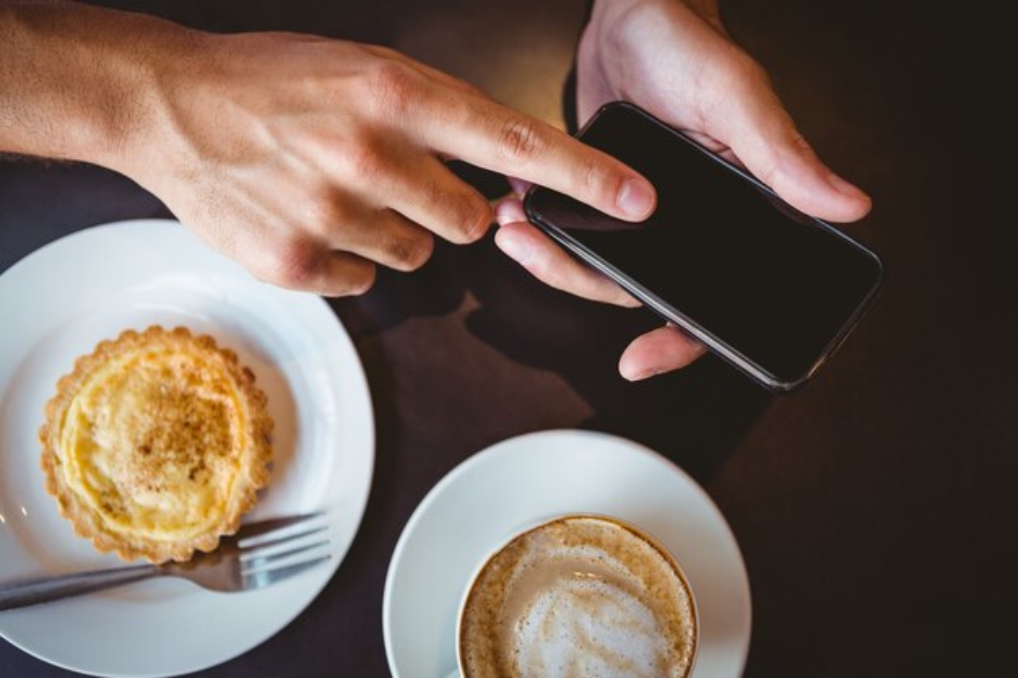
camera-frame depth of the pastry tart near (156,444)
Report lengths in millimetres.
546mm
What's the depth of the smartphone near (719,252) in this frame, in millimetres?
507mm
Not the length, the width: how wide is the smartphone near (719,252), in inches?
2.6in
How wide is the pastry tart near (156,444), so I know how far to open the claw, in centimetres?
10.4cm
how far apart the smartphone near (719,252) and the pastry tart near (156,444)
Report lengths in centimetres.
25.5cm
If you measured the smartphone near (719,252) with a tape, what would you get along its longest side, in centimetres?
13.4cm
